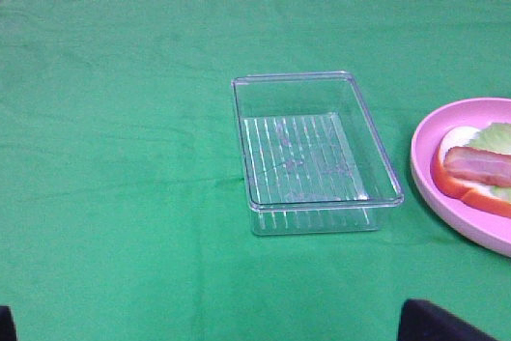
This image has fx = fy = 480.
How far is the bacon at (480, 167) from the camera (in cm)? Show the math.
Physical size ≈ 3.1 cm
Edge pixels: (478, 181), (484, 150)
Apparent size = √((484 − 478)² + (181 − 150)²) = 32 px
Distance = focal length × physical size ÷ apparent size = 480 × 3.1 ÷ 32 = 46.5 cm
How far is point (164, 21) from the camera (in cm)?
69.2
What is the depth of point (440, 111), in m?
0.506
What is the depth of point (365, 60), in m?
0.626
